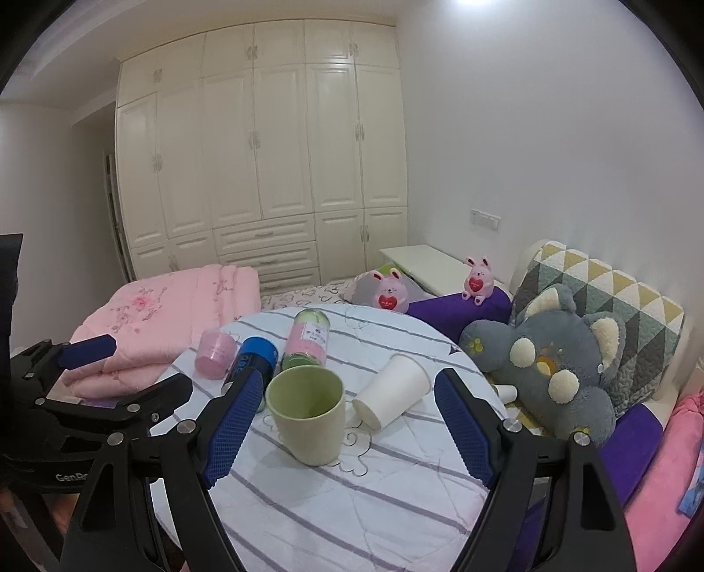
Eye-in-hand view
Operator: Quick one: the grey plush toy near x=561, y=358 or the grey plush pillow near x=363, y=295, which is farther out from the camera?
A) the grey plush pillow B) the grey plush toy
Robot: A
Operator: Quick one: the white switch plate near x=482, y=219 or the white paper cup near x=401, y=382, which is farther out from the camera?
A) the white switch plate B) the white paper cup
Robot: A
Operator: distance camera the green cup near x=306, y=396
A) 49.5 cm B) 138.3 cm C) 29.6 cm D) 82.7 cm
Robot: C
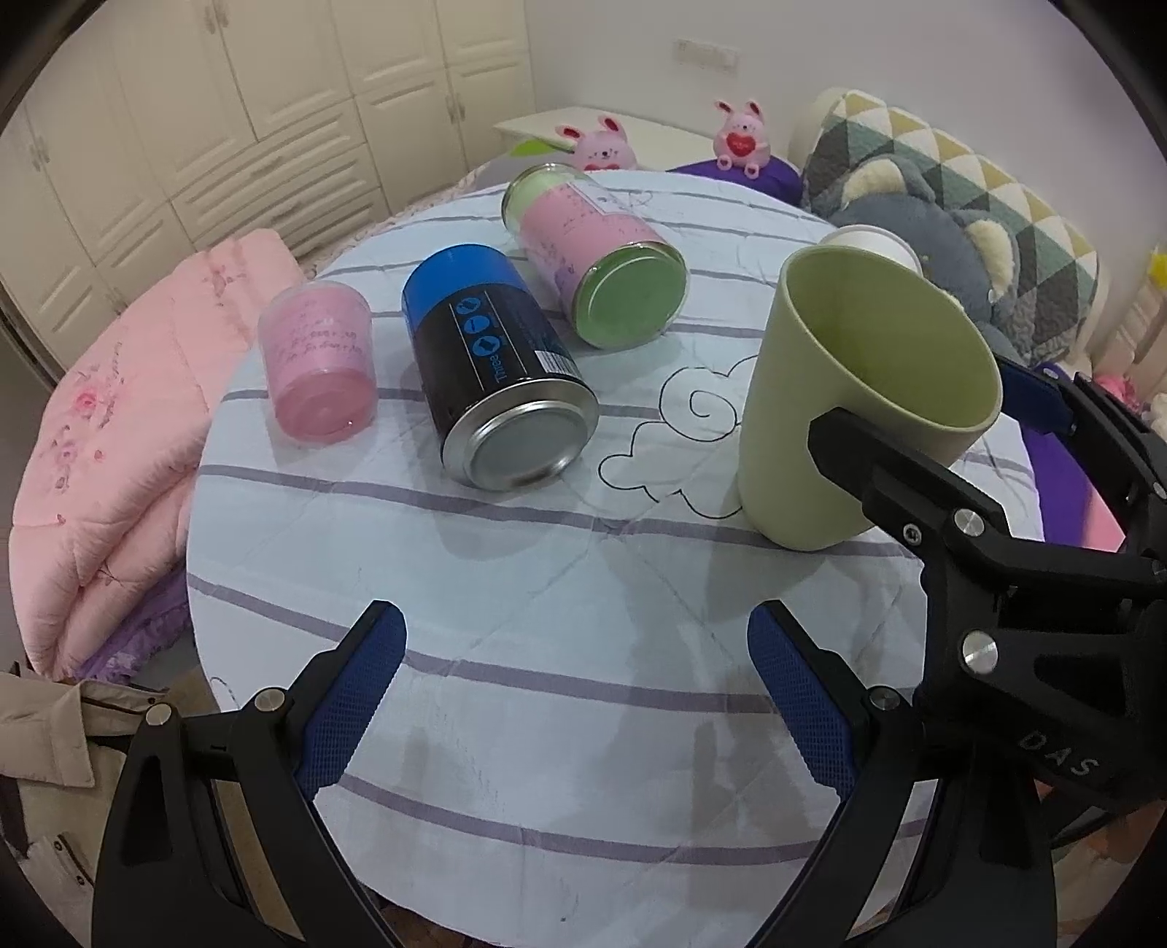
Operator: Quick one: the light green cup near x=861, y=334 or the green lid near x=626, y=301, which is farther out from the camera?
A) the green lid B) the light green cup
Robot: A
Operator: Quick one: the pink cup near x=318, y=327 or the blue can near x=512, y=406, which is farther out from the camera?
A) the blue can B) the pink cup
Robot: B
